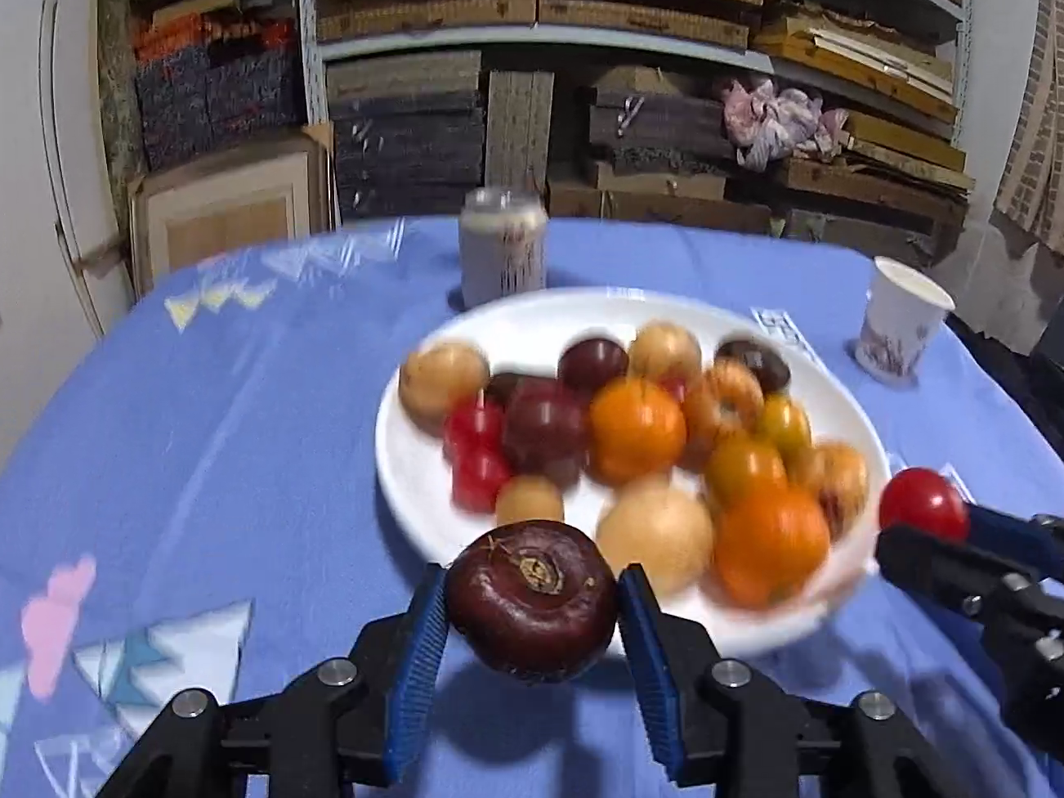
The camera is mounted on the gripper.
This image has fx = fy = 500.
<question>Checking: how far is the drink can @ (x=503, y=255) from the dark maroon fruit @ (x=530, y=611)? A rough figure will do.</question>
<answer>28 cm.</answer>
<question>Along the viewing direction, how far away is the tomato? A rough figure will do.</question>
<answer>11 cm.</answer>
<question>Width of the dark maroon fruit please. A rough figure will do.</question>
<answer>4 cm.</answer>
<question>Work out how far the paper cup @ (x=904, y=324) is from the tomato @ (x=922, y=504). A rough figure will do.</question>
<answer>26 cm.</answer>
<question>Which sits in front relative to the camera, the dark maroon fruit or the drink can?</question>
<answer>The dark maroon fruit.</answer>
<question>Along the viewing direction, how far away is the white plate? A rough figure will do.</question>
<answer>20 cm.</answer>
